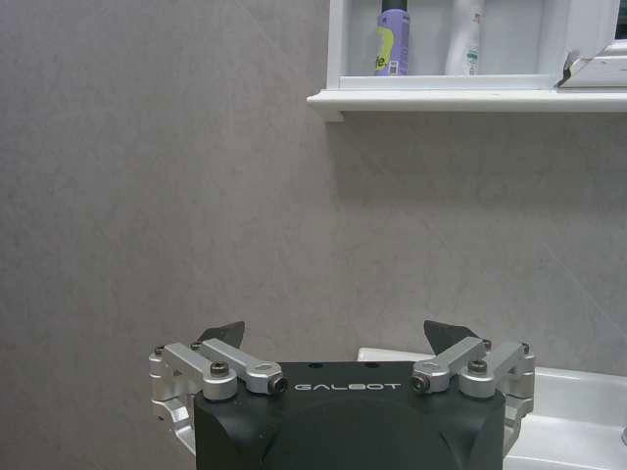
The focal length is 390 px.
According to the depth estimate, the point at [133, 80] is 65.6 cm from the camera.
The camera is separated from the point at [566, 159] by 53.8 cm.
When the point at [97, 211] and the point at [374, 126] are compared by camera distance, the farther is the point at [97, 211].
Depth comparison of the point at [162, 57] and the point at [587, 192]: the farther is the point at [162, 57].
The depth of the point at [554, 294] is 56.6 cm.
